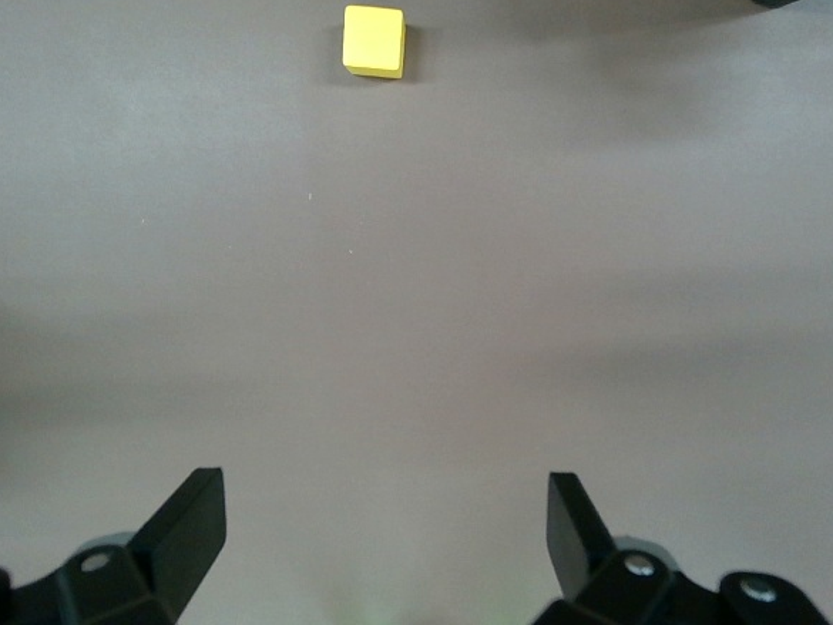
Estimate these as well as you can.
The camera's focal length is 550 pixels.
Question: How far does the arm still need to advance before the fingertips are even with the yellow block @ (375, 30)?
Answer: Approximately 13.0 in.

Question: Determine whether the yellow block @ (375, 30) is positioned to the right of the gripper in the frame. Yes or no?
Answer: no

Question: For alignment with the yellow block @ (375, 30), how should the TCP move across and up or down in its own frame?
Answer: Left by 1.2 in, then up by 9.4 in.

